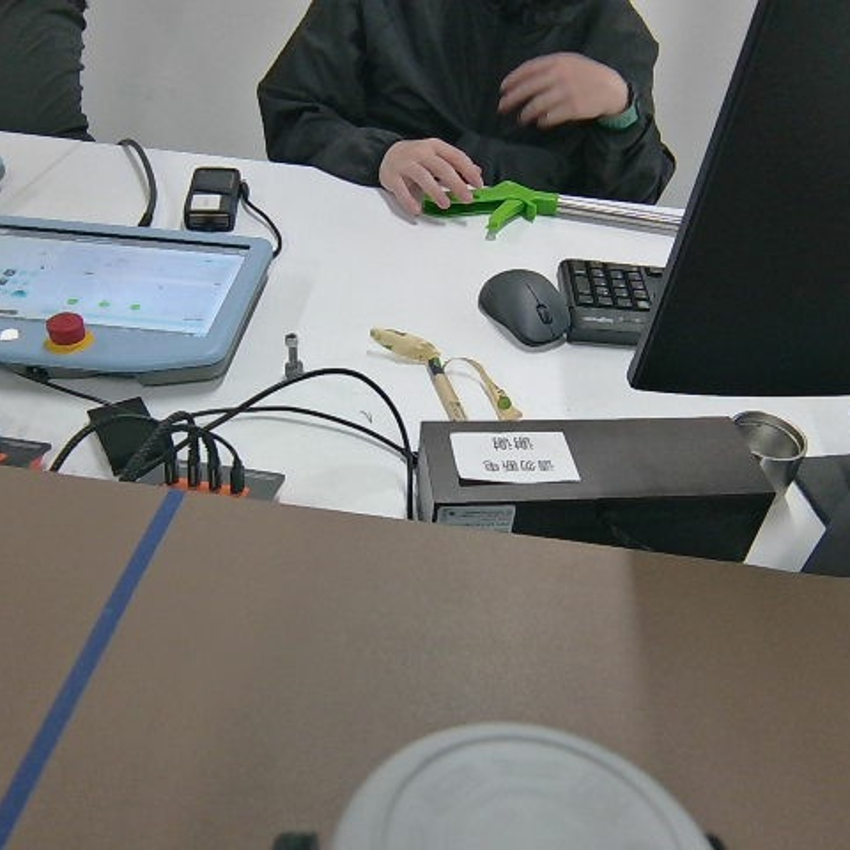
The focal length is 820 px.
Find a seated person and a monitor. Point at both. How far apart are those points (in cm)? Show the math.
Seated person: pixel (466, 89), depth ≈ 109.9 cm
Monitor: pixel (849, 195), depth ≈ 41.2 cm
Gap across the image ≈ 36.9 cm
Depth gap = 109.9 − 41.2 = 68.7 cm
Distance = √(gap across the image² + depth gap²) = √(36.9² + 68.7²) = 78.0 cm
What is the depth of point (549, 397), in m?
0.708
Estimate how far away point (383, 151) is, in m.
1.018
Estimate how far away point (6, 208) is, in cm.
90.7
